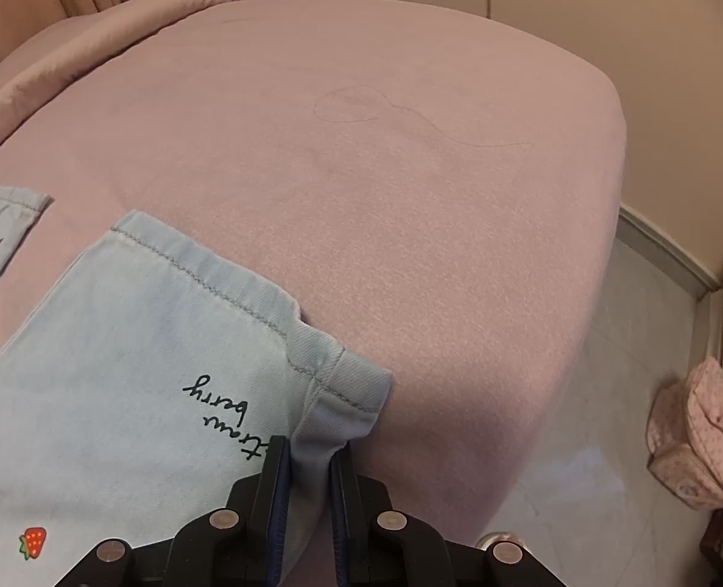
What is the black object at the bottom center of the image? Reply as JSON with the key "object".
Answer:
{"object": "robot gripper"}
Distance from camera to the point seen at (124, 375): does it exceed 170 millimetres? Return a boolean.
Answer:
False
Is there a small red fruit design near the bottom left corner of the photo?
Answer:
Yes, there is.
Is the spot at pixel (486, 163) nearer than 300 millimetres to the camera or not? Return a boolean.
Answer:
True
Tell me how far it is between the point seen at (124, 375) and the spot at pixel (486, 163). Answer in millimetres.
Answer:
183 millimetres
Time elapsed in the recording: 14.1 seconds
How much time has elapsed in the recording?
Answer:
The elapsed time is 14.1 seconds.
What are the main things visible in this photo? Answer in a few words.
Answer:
Light blue denim garment, pink-covered surface, black gripper, tiled floor, pink fabric
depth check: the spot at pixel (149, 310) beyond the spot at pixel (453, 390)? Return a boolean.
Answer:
True
